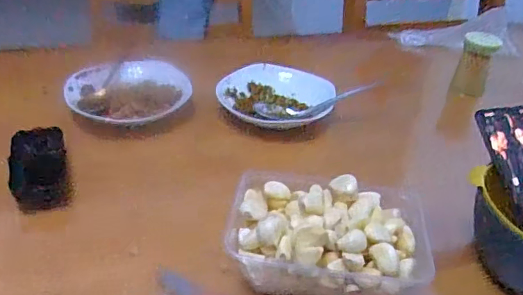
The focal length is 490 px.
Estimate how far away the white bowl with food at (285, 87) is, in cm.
66.7
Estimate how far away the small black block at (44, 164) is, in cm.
51.1
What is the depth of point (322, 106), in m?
0.623
